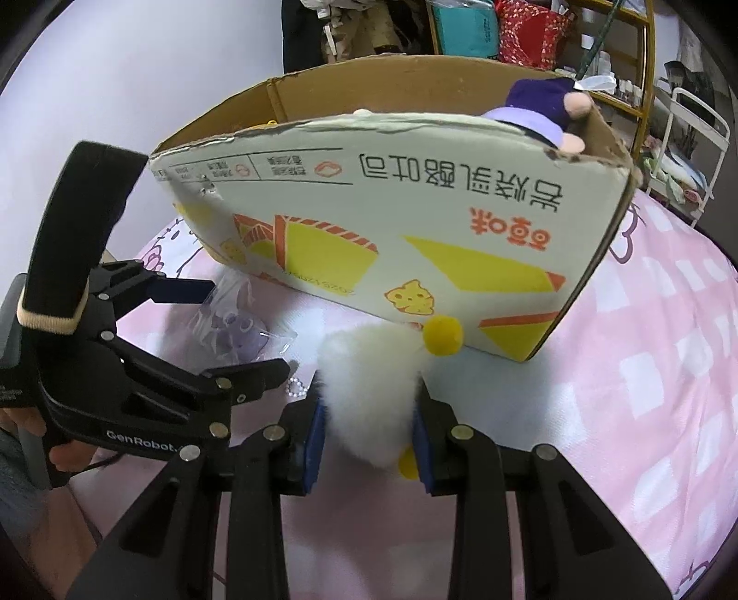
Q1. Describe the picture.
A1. Two black grippers are over a pink and white checked cloth, one holding a fluffy white toy with yellow parts in front of an open cardboard box, with a cluttered shelf behind.

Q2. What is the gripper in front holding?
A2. A white fluffy plush

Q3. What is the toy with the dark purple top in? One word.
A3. Box

Q4. How far does the purple plush at x=544, y=110 lie from the point of view of this shot (mm)? A rough figure will do. Tell me briefly.
A4. Its depth is about 81 millimetres.

Q5. What is the distance between the camera and the yellow pom-pom at x=442, y=334 (mm)? A rough figure will do. Tell me briefly.
A5. It's 101 millimetres away.

Q6. What's the z-distance of the white fluffy plush at x=369, y=393 from the camera (mm)? A rough figure will do. Tell me briefly.
A6. It's roughly 90 millimetres from the lens.

